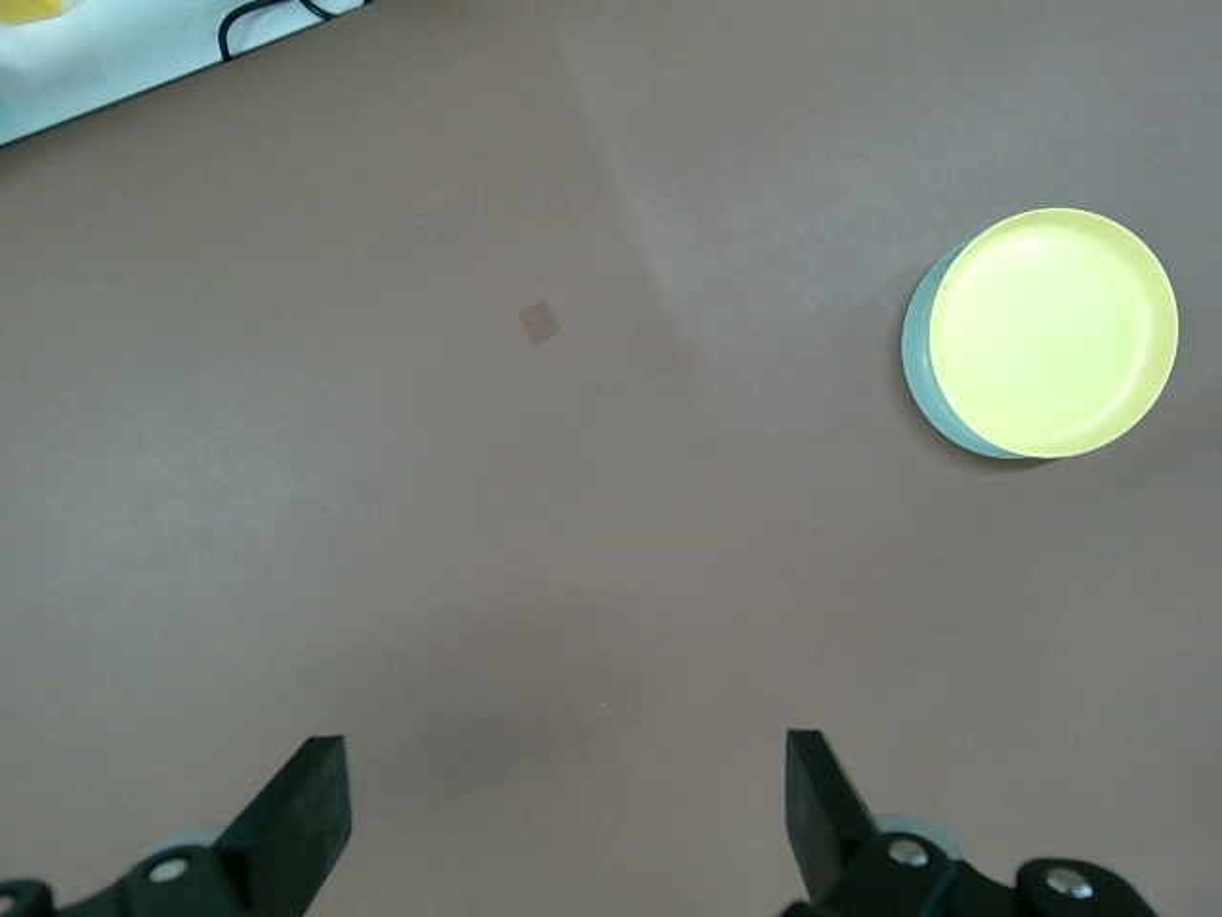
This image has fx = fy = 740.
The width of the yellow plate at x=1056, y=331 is 20cm.
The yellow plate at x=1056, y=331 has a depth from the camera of 56cm.
